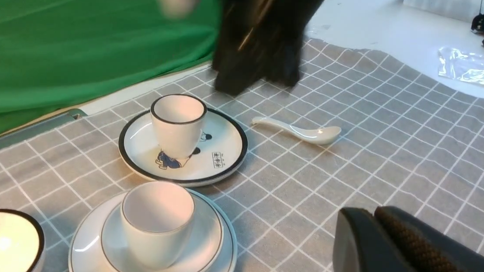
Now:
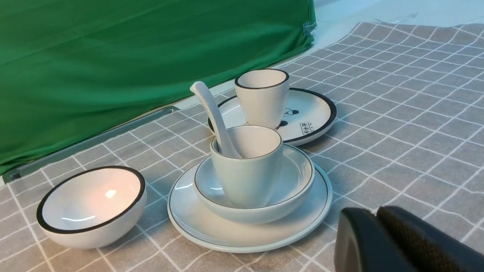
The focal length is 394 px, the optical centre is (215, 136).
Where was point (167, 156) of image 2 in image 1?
[70, 181]
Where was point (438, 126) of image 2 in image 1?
[334, 170]
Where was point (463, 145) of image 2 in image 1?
[354, 195]
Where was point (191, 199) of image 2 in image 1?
[95, 248]
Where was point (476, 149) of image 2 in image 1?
[363, 202]
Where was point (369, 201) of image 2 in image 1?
[269, 257]
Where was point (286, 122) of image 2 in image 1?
[199, 149]
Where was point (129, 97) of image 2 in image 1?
[29, 99]
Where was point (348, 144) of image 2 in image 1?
[255, 183]
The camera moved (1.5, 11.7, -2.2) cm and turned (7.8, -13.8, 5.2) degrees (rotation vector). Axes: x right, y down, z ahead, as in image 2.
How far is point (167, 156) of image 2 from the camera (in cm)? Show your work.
In image 1: (70, 181)
Lens distortion: small
Corrected for the turn = (70, 181) rotated by (-7.8, 13.8, -5.2) degrees = (175, 241)
Disparity in y = 241 - 156 = 85 px
Pixels from centre = 241 - 136 = 105 px
Depth = (focal length * move down - pixels from centre * move ahead) / disparity = (394 * 11.7 - 105 * (-2.2)) / 85 = (4609.8 - (-231)) / 85 = 4840.8 / 85 = 57.0 cm
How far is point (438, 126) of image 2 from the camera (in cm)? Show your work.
In image 1: (334, 170)
Lens distortion: small
Corrected for the turn = (334, 170) rotated by (-7.8, 13.8, -5.2) degrees = (458, 215)
Disparity in y = 215 - 126 = 89 px
Pixels from centre = 215 - 136 = 79 px
Depth = (focal length * move down - pixels from centre * move ahead) / disparity = (394 * 11.7 - 79 * (-2.2)) / 89 = (4609.8 - (-173.8)) / 89 = 4783.6 / 89 = 53.7 cm
